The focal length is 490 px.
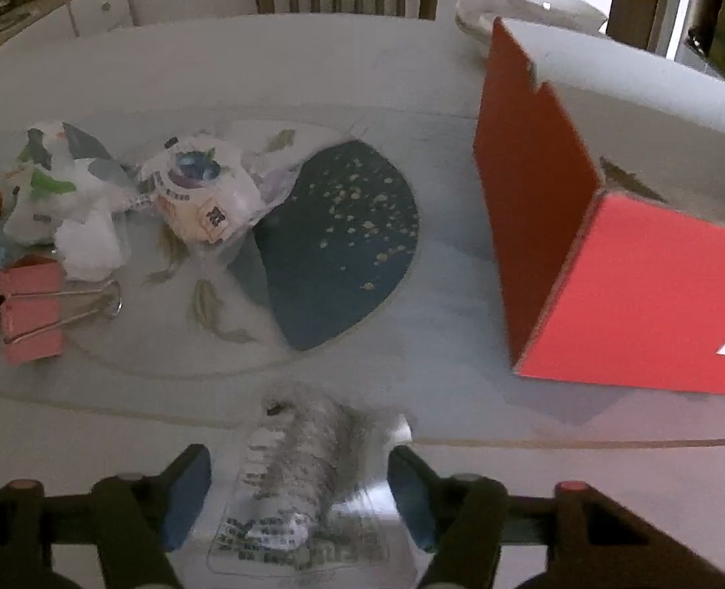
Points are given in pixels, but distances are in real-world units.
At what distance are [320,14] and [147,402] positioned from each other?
22.54 inches

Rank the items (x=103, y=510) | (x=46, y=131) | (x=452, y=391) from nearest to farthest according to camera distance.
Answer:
(x=103, y=510) → (x=452, y=391) → (x=46, y=131)

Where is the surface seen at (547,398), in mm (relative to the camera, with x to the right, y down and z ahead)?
(89, 47, 219)

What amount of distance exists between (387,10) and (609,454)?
3.844 ft

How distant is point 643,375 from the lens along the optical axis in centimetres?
21.4

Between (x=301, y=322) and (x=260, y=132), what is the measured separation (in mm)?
194

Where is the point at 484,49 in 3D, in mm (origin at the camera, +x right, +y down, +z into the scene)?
(128, -247, 445)

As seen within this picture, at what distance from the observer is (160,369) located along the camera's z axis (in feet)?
0.719

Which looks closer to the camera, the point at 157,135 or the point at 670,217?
the point at 670,217

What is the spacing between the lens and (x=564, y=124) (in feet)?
0.593

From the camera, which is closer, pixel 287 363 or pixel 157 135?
pixel 287 363

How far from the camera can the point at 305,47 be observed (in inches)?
19.60

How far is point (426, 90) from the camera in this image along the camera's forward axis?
429 mm

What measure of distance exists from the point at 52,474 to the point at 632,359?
0.887 ft

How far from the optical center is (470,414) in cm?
21.3

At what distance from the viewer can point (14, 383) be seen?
0.679ft

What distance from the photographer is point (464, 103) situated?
1.362 ft

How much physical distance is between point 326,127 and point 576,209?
0.254m

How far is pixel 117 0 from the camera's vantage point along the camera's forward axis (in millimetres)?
995

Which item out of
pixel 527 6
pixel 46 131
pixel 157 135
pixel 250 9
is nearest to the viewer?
pixel 46 131

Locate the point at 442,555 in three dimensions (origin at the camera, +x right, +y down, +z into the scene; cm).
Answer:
(1.3, 3.9, 6.6)

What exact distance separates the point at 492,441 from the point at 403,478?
0.104 m

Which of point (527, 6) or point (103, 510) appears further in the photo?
point (527, 6)
